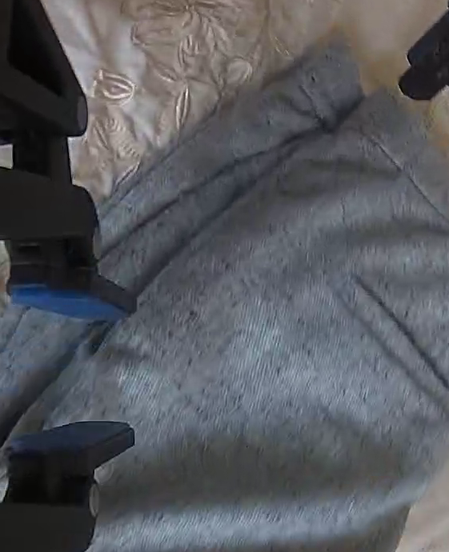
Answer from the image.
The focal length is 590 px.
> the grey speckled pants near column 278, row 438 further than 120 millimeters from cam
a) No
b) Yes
b
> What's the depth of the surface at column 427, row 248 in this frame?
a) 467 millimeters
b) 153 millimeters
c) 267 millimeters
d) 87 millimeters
c
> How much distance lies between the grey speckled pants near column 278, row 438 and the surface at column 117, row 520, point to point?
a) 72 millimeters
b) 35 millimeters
a
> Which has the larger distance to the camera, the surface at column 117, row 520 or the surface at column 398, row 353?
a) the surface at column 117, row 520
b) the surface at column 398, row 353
b
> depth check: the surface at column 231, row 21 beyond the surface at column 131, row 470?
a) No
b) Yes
b
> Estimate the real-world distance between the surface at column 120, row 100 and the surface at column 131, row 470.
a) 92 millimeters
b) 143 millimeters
b
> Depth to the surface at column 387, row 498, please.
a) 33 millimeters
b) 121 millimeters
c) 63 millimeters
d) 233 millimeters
d
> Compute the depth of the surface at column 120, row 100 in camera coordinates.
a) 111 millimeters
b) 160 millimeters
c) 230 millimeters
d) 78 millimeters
c
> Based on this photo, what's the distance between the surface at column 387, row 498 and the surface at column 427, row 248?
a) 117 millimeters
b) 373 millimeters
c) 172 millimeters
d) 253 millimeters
a
